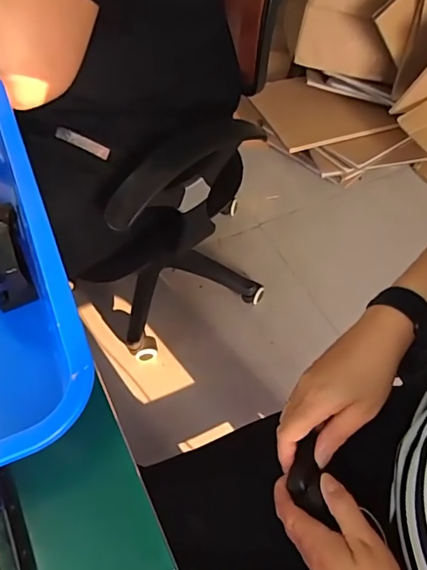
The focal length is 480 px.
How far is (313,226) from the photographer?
4.652 feet

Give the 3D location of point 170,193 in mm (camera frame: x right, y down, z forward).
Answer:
(-64, -135, 735)

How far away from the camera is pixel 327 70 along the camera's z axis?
55.38 inches

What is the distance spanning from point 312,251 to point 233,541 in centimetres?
97.4

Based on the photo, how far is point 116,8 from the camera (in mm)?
617

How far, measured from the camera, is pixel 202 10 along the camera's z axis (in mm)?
731

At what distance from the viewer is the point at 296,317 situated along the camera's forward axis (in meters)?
1.25

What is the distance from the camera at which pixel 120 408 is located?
110.5cm

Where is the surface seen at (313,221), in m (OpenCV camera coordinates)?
(0.298, -0.185, 1.428)

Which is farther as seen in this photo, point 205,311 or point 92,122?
point 205,311

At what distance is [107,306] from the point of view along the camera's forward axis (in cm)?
125.2

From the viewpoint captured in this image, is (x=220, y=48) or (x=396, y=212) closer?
(x=220, y=48)

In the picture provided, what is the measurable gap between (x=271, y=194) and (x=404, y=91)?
445 mm

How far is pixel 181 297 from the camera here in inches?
49.94

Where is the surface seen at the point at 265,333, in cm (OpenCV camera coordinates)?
(13.3, 12.7, 121.9)

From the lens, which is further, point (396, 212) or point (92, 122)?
point (396, 212)

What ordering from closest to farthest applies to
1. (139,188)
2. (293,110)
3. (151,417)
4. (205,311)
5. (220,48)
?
(139,188)
(220,48)
(151,417)
(205,311)
(293,110)

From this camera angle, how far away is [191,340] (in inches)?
46.88

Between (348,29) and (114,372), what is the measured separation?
1.08 metres

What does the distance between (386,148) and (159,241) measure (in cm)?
84.0

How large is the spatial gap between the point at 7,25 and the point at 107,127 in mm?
284

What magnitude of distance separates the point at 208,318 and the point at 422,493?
2.974 ft

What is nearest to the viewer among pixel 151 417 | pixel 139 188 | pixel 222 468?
pixel 222 468
